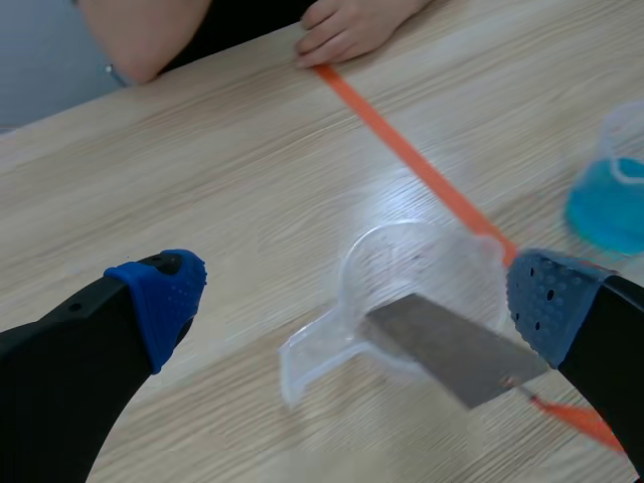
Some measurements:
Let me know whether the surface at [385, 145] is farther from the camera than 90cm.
no
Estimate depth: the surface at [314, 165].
Close to 39.8cm.
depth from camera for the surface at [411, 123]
The depth is 41.9cm.
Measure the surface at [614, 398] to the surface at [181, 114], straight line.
I'd say 47.9cm.
